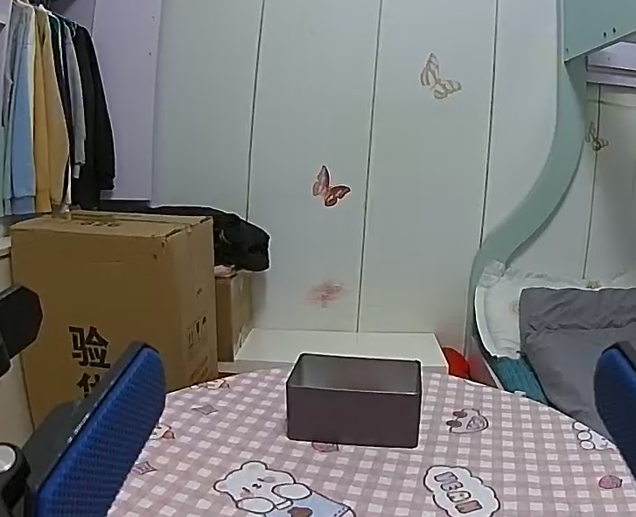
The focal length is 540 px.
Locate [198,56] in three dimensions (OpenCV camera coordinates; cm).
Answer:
(-41.7, -66.8, 170.9)

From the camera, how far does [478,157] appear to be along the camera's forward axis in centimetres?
170.3

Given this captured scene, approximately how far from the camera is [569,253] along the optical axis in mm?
1730

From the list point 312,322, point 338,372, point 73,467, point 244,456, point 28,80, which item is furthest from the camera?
point 312,322

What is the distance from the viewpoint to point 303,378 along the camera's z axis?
2.105 feet

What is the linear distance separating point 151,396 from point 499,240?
1741 millimetres

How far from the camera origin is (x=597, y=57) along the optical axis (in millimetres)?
1558

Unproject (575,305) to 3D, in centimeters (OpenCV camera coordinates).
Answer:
(74.8, 15.5, 146.5)

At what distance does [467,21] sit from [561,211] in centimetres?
72.0

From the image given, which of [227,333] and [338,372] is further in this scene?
[227,333]

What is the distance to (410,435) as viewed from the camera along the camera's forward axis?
54.8 cm

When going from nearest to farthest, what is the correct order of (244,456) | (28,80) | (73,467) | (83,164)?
1. (73,467)
2. (244,456)
3. (28,80)
4. (83,164)

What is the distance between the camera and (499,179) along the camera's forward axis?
1.71 meters

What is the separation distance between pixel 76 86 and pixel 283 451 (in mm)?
1351

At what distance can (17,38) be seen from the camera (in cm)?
120.7

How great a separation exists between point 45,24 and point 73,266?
2.296 feet

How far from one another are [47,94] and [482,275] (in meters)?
1.44

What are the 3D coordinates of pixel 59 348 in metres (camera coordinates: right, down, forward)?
(-0.618, 0.227, 1.178)

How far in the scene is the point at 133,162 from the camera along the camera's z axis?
171.6 cm

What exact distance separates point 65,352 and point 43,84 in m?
0.70

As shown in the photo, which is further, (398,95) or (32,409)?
(398,95)

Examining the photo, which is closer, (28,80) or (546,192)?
(28,80)

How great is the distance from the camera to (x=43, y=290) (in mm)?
1149
